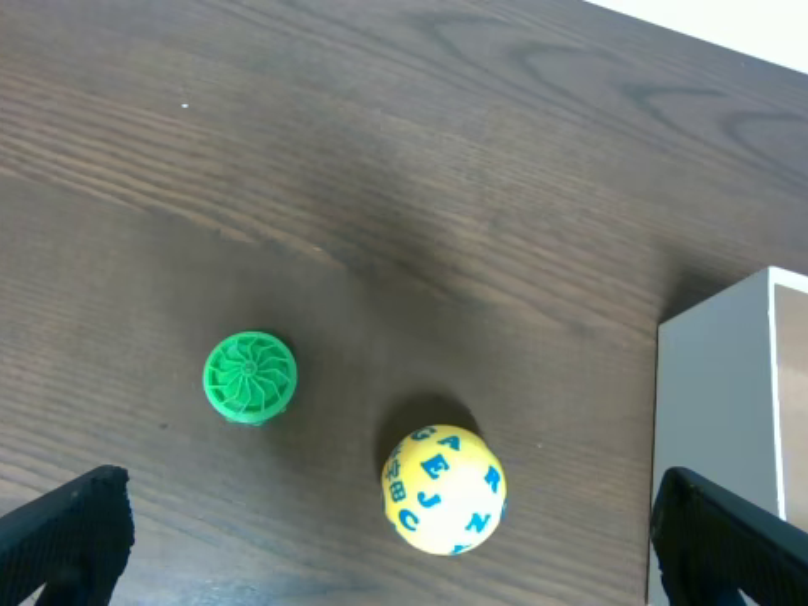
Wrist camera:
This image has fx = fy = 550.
Q: Counting items across the picture from one side, which side, right or left, should you count from for the green round toy at pixel column 251, row 369 to be counted after the yellow toy at pixel column 445, row 487?
A: right
Q: Splitting the picture with one vertical line so the yellow toy at pixel column 445, row 487 and the green round toy at pixel column 251, row 369 land on different sides, which side gets the green round toy at pixel column 251, row 369: right or left?
A: left
Q: Once the picture is rotated 180 degrees, which would have the smaller top-origin y pixel value, the green round toy at pixel column 251, row 369 or the yellow toy at pixel column 445, row 487?
A: the yellow toy
